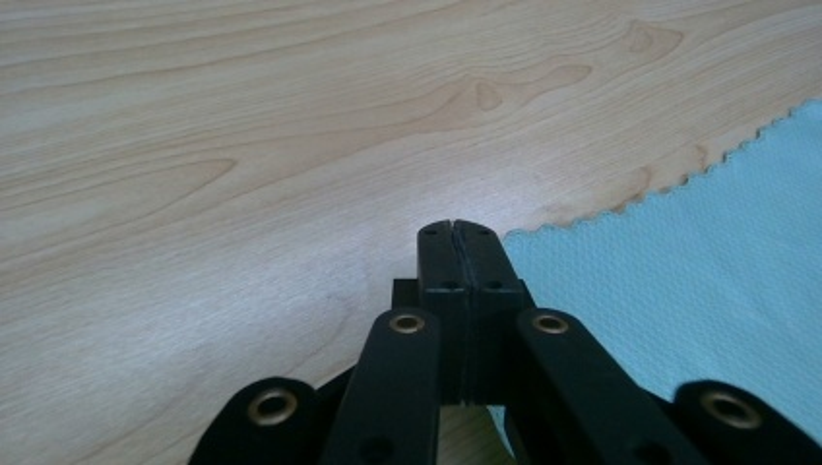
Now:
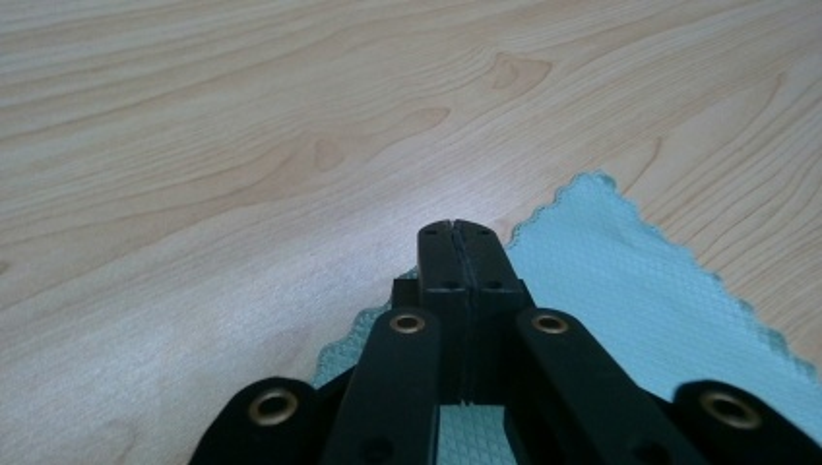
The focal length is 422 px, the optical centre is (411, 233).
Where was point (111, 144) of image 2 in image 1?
[304, 71]
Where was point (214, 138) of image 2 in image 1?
[389, 73]
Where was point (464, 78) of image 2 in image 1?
[603, 40]
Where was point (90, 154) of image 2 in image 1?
[288, 77]
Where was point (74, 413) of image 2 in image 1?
[301, 284]
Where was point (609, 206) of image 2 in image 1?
[744, 165]
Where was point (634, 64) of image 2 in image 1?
[764, 39]
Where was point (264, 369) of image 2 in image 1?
hidden
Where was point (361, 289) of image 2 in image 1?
[527, 212]
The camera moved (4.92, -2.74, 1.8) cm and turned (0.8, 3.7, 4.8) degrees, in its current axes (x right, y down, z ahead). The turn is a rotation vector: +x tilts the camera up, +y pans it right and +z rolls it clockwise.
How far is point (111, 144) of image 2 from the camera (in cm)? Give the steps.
Same point in image 1: (304, 71)
Lens distortion: small
Corrected for the turn = (304, 71) rotated by (-0.8, -3.7, -4.8) degrees = (262, 85)
Shift in x = 262 - 111 = 151 px
Pixels from centre = 262 - 411 = -149 px
Depth = (focal length * move right - pixels from centre * move ahead) / shift = (422 * 4.92 - (-149) * 1.8) / 151 = (2076.24 - (-268.2)) / 151 = 2344.44 / 151 = 15.5 cm
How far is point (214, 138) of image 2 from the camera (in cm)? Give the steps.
Same point in image 1: (389, 73)
Lens distortion: small
Corrected for the turn = (389, 73) rotated by (-0.8, -3.7, -4.8) degrees = (349, 82)
Shift in x = 349 - 214 = 135 px
Pixels from centre = 349 - 411 = -62 px
Depth = (focal length * move right - pixels from centre * move ahead) / shift = (422 * 4.92 - (-62) * 1.8) / 135 = (2076.24 - (-111.6)) / 135 = 2187.84 / 135 = 16.2 cm
